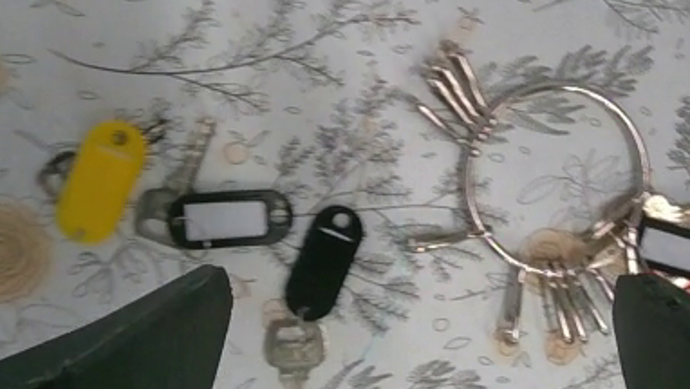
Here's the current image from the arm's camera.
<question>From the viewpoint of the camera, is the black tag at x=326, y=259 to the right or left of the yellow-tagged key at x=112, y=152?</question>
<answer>right</answer>
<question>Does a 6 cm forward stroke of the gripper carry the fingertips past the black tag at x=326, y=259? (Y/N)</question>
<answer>N</answer>
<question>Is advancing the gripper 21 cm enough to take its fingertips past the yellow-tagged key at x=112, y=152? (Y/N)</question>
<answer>Y</answer>
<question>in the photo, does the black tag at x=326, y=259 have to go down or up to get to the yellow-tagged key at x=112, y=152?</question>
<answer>up</answer>
